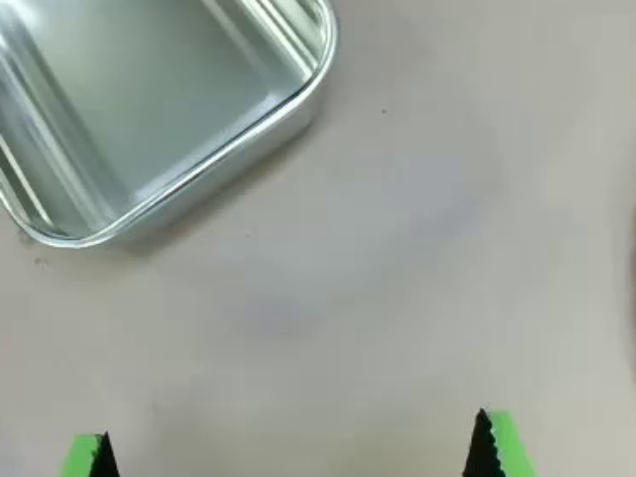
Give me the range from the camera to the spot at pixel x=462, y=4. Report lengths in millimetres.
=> about 250 millimetres
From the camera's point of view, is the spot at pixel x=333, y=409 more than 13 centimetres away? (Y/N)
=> Y
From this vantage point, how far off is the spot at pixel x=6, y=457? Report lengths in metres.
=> about 0.236 metres
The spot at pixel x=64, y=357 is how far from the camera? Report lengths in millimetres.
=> about 240 millimetres
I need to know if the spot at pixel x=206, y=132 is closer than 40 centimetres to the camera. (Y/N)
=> Y
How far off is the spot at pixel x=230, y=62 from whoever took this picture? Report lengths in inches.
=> about 9.9 inches
